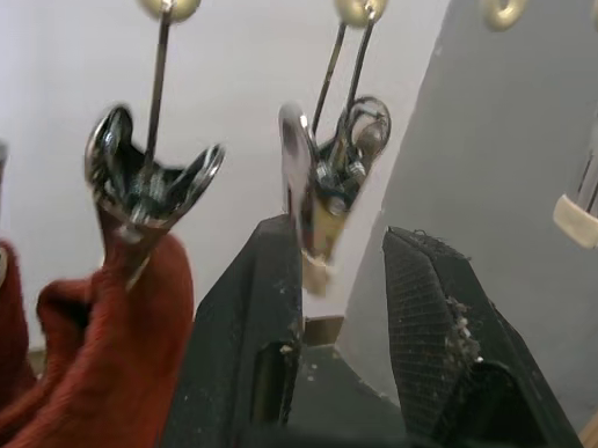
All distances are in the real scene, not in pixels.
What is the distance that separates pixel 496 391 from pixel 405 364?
0.063 feet

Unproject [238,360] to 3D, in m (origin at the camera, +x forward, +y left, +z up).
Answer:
(0.064, 0.009, -0.019)

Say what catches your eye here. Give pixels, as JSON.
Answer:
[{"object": "hanger clip", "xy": [325, 182]}]

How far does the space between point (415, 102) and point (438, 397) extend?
81.6 cm

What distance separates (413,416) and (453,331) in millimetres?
18

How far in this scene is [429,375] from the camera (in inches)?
2.86

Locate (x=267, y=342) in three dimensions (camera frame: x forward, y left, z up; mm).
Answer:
(65, 5, -17)

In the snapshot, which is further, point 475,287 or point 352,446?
point 475,287

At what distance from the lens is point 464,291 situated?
76 mm

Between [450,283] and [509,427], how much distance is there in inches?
0.92

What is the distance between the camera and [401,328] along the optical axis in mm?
86

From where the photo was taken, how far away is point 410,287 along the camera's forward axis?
0.085 metres

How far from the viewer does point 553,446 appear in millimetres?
59

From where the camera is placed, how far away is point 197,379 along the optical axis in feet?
0.210

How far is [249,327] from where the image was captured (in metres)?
0.068

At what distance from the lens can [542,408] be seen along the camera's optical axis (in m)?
0.062

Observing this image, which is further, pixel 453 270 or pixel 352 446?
pixel 453 270
